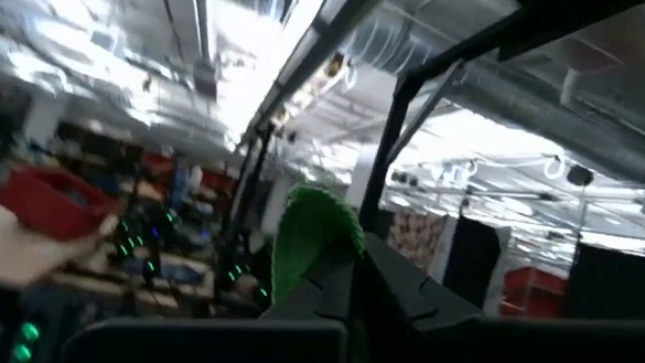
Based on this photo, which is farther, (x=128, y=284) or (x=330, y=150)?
(x=330, y=150)

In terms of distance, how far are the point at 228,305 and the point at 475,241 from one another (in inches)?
60.29

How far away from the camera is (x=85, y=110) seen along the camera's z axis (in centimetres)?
438.4

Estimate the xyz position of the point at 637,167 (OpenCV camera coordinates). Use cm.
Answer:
(253.9, -11.5, 282.1)

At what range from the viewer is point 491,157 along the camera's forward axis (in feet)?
12.653

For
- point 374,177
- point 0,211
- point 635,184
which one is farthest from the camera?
point 635,184

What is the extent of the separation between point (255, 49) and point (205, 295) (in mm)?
2276

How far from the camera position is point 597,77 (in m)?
2.408

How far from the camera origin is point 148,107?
4.441m

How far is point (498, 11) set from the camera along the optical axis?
83.49 inches

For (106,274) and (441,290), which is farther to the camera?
(106,274)

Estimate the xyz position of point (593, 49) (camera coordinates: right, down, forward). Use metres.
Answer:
(1.599, -0.779, 2.080)

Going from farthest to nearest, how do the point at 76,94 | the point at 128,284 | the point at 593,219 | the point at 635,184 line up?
the point at 76,94
the point at 593,219
the point at 635,184
the point at 128,284

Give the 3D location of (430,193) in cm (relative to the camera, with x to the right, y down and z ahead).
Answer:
(134.2, 15.2, 441.4)

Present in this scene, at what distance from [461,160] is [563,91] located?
1.656 meters

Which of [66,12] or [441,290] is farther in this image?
[66,12]

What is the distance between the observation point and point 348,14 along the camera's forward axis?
1773mm

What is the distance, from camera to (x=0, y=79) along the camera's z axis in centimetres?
400.5

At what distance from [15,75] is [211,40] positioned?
8.547 feet

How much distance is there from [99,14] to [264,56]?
5.932ft

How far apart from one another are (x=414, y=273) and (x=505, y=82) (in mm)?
2864

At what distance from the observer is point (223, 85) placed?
409.2cm

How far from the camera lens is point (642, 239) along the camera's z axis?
10.370ft
